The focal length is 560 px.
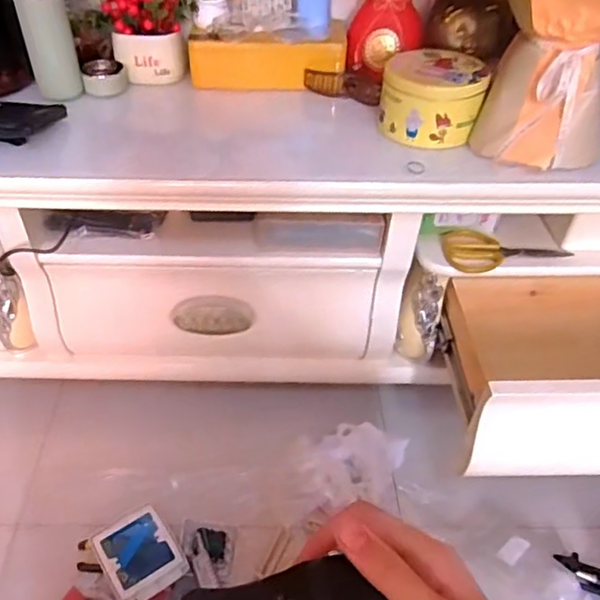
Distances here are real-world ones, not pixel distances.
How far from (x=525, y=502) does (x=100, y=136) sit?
920 mm

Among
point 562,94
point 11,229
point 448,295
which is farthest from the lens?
point 448,295

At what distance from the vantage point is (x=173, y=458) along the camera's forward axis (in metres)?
0.92

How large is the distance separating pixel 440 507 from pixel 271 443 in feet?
0.92

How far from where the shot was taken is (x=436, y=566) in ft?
0.84

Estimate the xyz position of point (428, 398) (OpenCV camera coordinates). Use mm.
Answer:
(238, 186, 1054)

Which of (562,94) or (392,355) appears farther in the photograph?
(392,355)

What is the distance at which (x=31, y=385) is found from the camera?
98.6 cm

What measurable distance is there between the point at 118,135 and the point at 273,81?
0.28 m

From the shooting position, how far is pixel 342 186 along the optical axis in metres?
0.79

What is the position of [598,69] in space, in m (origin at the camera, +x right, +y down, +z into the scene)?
(0.336, -0.258, 0.689)

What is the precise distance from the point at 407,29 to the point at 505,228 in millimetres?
328

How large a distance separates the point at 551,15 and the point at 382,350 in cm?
50.1

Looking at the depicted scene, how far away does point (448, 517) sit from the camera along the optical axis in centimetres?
84.1

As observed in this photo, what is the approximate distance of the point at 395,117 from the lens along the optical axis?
769 mm

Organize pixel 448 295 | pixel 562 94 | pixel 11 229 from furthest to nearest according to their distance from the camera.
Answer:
pixel 448 295, pixel 11 229, pixel 562 94

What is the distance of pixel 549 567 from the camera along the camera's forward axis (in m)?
0.78

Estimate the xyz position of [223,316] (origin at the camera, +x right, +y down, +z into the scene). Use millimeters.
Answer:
(-120, 27, 868)

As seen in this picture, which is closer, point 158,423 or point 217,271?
point 217,271

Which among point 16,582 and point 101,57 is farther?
point 101,57

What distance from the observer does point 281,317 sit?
2.985ft

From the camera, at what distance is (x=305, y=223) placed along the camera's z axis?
80.0 cm

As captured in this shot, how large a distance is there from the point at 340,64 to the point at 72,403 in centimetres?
70.9
